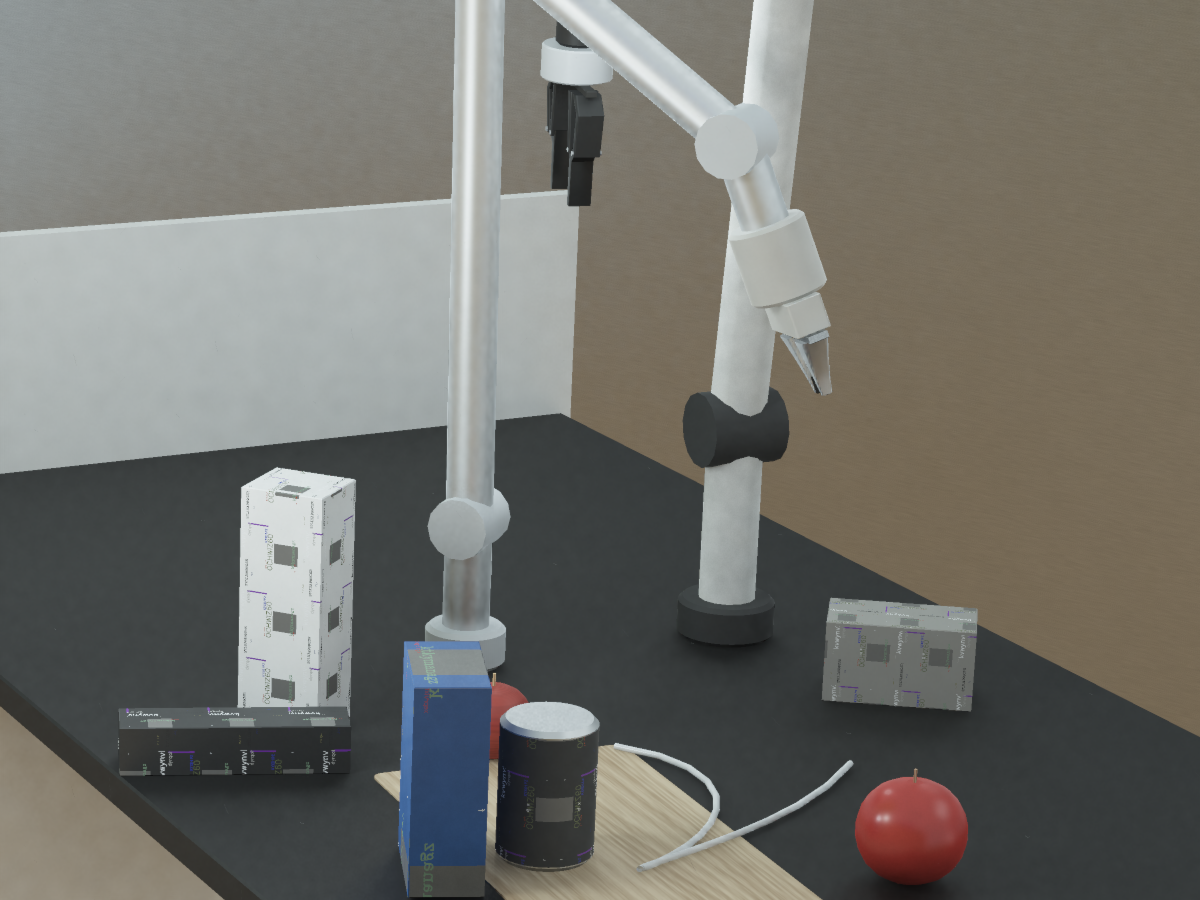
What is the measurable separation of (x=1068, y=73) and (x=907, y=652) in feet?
7.517

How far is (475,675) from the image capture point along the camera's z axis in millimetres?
2675

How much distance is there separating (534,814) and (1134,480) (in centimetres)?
273.5

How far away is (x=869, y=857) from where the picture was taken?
107.87 inches

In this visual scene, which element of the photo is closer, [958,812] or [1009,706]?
[958,812]

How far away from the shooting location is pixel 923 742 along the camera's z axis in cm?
305.6

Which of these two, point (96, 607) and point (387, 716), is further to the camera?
point (96, 607)

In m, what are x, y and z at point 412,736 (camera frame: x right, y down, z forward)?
(-0.134, 0.205, 2.657)

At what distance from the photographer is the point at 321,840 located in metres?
2.793

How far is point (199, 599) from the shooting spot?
3.337 m

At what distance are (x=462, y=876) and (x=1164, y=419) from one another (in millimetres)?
2771

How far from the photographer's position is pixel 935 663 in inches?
123.02

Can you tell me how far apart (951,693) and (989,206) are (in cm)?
234.0

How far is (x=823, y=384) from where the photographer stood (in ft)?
9.886

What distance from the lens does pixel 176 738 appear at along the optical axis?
9.521 feet

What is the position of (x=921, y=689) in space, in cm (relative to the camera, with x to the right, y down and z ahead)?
(27.1, 20.2, 313.2)
